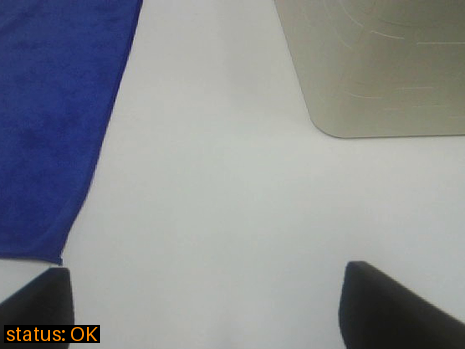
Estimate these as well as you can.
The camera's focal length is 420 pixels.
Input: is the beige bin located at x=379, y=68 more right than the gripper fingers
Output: Yes
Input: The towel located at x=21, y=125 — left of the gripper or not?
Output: Yes
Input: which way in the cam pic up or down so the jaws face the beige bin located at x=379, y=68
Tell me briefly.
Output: Direction: up.
